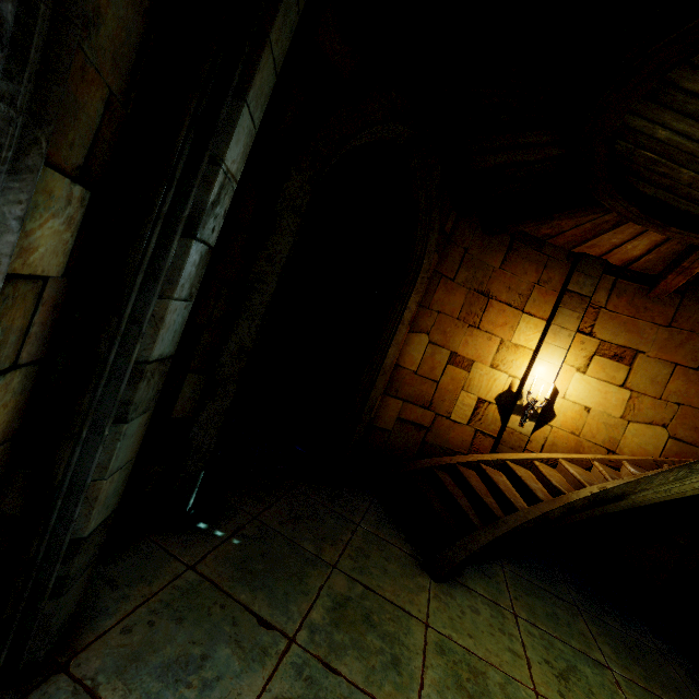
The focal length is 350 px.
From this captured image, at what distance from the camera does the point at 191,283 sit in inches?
82.2

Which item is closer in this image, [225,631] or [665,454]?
[225,631]

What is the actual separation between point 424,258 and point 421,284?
1.58 feet

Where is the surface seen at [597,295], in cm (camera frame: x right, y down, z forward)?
(488, -106, 687)

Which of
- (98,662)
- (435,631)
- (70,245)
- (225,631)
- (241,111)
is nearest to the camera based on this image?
(70,245)

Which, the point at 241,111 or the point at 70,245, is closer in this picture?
the point at 70,245

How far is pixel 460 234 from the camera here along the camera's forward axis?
6594 millimetres

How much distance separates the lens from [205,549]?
11.5ft

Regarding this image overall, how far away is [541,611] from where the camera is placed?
4.78 m

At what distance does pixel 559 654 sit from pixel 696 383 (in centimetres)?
507

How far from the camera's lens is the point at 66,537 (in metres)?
1.94

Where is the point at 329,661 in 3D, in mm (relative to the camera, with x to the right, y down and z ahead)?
(-167, 2572, 2883)

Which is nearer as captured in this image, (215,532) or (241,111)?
(241,111)

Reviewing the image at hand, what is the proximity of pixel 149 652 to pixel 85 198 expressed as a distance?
2921 mm

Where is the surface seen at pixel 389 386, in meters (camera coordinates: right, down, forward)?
(0.76, 0.70, 6.70)

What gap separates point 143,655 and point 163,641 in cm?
15

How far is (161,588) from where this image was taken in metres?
2.93

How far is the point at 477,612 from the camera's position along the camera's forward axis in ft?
13.9

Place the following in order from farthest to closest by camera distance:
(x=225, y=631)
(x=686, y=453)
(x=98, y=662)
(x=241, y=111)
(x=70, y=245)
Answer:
(x=686, y=453) → (x=225, y=631) → (x=98, y=662) → (x=241, y=111) → (x=70, y=245)

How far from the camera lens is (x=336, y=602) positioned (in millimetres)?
3523

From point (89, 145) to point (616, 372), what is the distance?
26.9 ft

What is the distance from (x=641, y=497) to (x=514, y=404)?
2791 millimetres

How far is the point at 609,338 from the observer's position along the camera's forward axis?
267 inches
